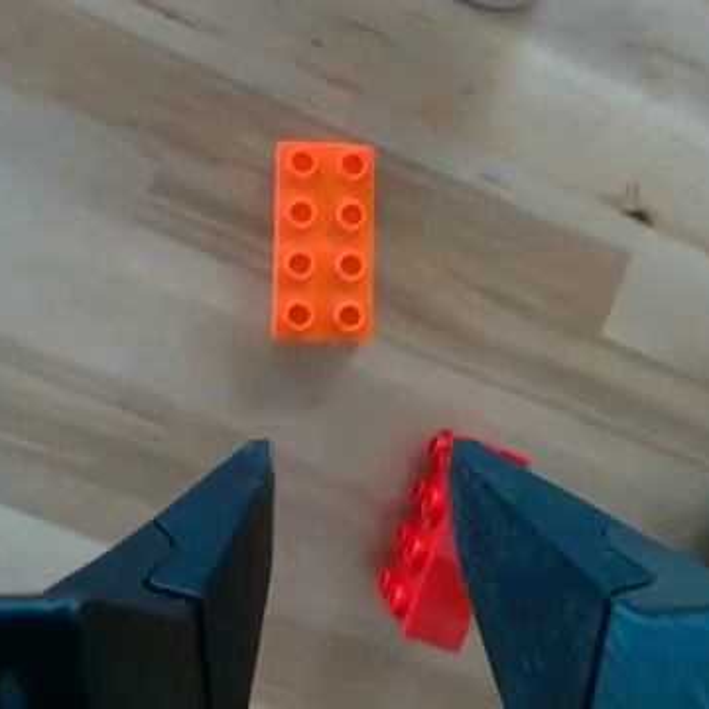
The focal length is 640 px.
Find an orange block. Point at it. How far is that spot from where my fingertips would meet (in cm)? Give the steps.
Where the fingertips would meet: at (369, 465), depth ≈ 10.9 cm
Orange block: at (323, 180), depth ≈ 20.6 cm
Forward = object depth - fingertip depth = 20.6 - 10.9 = 9.7 cm
Right of the fingertips ≈ -0.5 cm
Down from the fingertips ≈ -7.6 cm
Distance = √(forward² + right² + down²) = √(9.7² + (-0.5)² + (-7.6)²) = 12.3 cm
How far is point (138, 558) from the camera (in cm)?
6.6
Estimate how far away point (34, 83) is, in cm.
22.0
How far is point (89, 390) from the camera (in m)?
0.220
